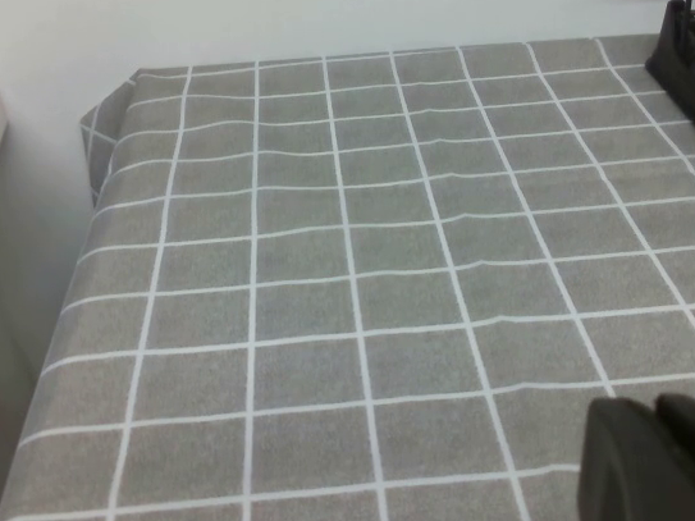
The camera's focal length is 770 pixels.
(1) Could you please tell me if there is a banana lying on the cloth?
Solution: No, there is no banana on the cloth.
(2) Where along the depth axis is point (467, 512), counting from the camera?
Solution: It's roughly 27.7 centimeters from the lens.
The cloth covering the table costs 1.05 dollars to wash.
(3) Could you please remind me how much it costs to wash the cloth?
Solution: It costs 1.05 dollars to wash the cloth.
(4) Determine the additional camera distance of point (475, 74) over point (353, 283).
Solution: It's 15.5 centimeters farther away.
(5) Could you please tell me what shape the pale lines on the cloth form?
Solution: Squares or rectangles
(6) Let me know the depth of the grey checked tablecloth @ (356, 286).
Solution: Looks like 37.2 centimeters.
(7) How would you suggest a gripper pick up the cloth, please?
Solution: Gently pinch a loose edge or fold of the cloth and lift it slowly so that it doesn't snag.
